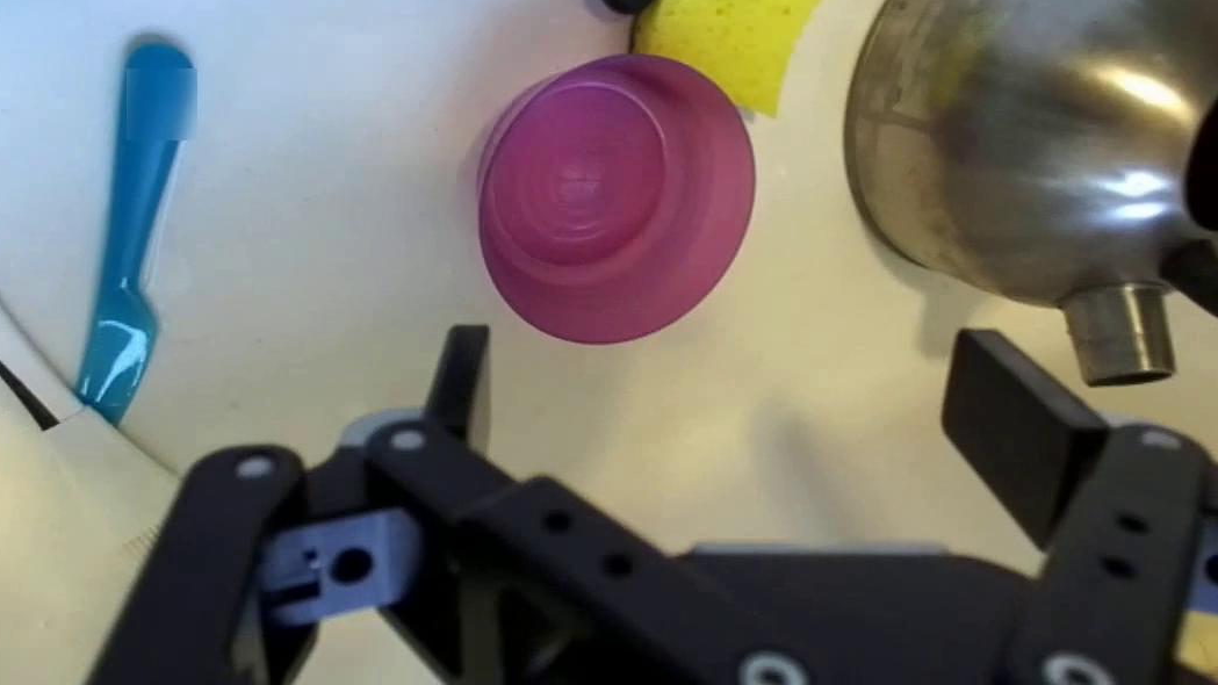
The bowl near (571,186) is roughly 113 mm across.
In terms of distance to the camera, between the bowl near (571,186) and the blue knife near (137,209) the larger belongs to the bowl.
